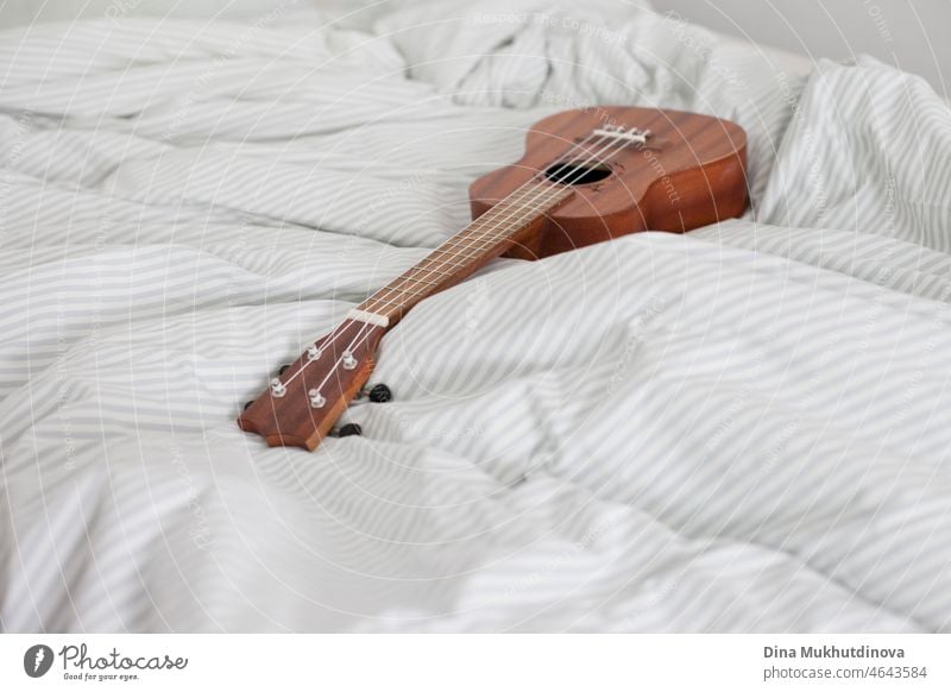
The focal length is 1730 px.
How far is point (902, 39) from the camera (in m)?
1.824
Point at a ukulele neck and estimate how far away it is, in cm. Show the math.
Position in the image: (465, 253)
Edges: (358, 320), (570, 187)
Apparent size = sqrt((570 - 358)^2 + (320 - 187)^2) = 250 px
Real size: about 18.9 cm
Distance = focal length * real size / apparent size = 1730 * 18.9 / 250 = 130.8 cm
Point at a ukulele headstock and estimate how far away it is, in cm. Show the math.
Position in the image: (314, 388)
Edges: (262, 436), (379, 326)
Apparent size = sqrt((379 - 262)^2 + (436 - 326)^2) = 161 px
Real size: about 10.9 cm
Distance = focal length * real size / apparent size = 1730 * 10.9 / 161 = 117.1 cm
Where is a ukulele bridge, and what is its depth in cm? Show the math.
Position in the image: (623, 133)
Edges: (594, 131), (650, 136)
Apparent size = sqrt((650 - 594)^2 + (136 - 131)^2) = 56 px
Real size: about 4.8 cm
Distance = focal length * real size / apparent size = 1730 * 4.8 / 56 = 148.3 cm
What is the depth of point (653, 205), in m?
1.406
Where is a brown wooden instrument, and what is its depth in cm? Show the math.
Position in the image: (527, 224)
Edges: (238, 420), (723, 120)
Apparent size = sqrt((723 - 238)^2 + (420 - 120)^2) = 570 px
Real size: about 45.5 cm
Distance = focal length * real size / apparent size = 1730 * 45.5 / 570 = 138.1 cm
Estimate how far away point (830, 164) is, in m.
1.424
